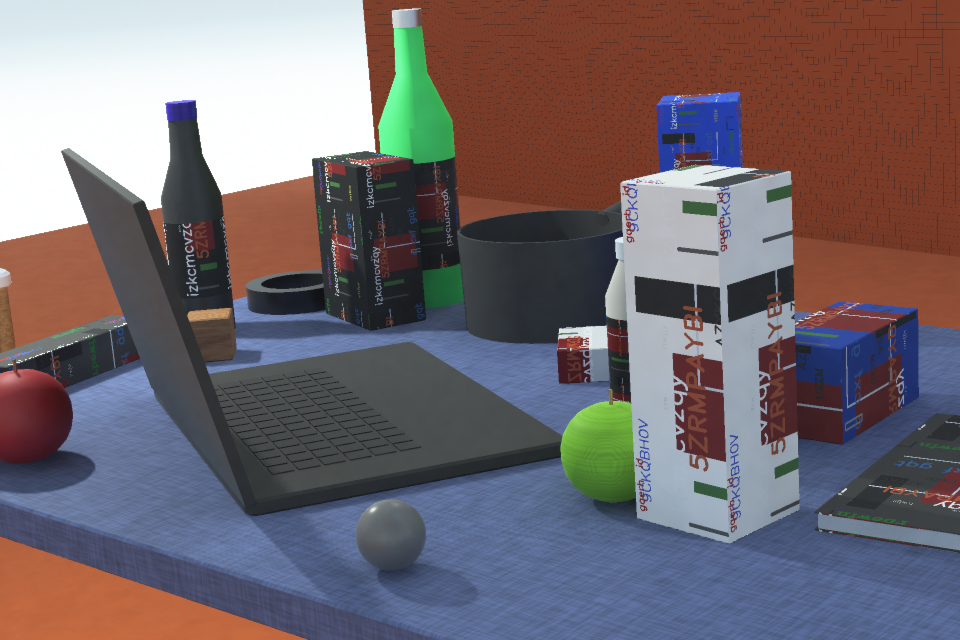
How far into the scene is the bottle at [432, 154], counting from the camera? Roughly 164 centimetres.
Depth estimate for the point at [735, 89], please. Close to 519 centimetres.
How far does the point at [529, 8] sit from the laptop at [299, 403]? It's about 472 centimetres.
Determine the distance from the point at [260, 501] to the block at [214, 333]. Approximately 44 centimetres.
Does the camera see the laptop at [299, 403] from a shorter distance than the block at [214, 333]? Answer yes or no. Yes.
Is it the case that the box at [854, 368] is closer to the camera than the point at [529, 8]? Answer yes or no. Yes.
